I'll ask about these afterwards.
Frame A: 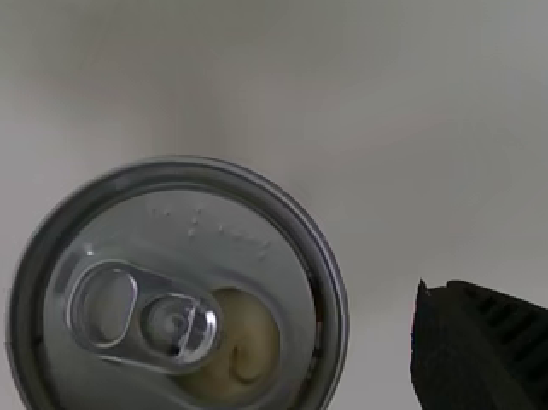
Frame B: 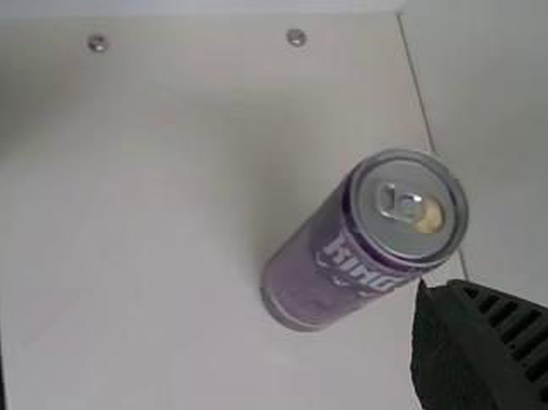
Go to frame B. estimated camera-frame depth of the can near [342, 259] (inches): 11.8
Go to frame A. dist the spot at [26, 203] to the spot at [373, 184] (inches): 5.3
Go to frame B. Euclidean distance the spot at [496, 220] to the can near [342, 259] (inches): 7.0
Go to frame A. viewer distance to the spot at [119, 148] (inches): 10.3
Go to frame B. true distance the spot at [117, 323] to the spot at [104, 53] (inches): 7.2
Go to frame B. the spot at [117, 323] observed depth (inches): 15.2
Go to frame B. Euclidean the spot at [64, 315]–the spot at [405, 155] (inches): 8.5
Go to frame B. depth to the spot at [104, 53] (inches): 17.6
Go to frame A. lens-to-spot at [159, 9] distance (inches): 10.6
